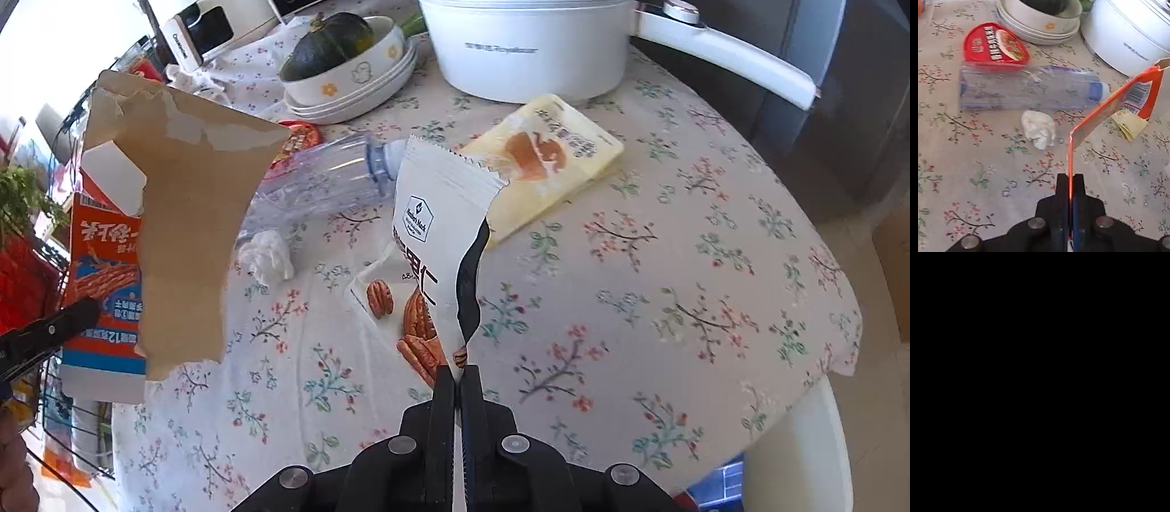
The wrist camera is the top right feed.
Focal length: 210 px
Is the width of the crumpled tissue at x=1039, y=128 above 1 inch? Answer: Yes
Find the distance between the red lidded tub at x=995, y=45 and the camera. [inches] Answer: Roughly 11.8 inches
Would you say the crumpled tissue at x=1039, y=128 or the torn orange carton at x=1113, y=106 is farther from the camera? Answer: The crumpled tissue
